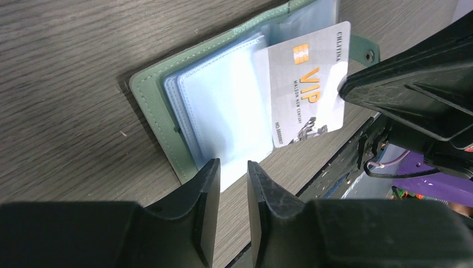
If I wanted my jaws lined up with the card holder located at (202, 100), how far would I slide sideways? 1.4 cm to the left
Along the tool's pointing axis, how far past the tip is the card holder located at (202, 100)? 1.0 cm
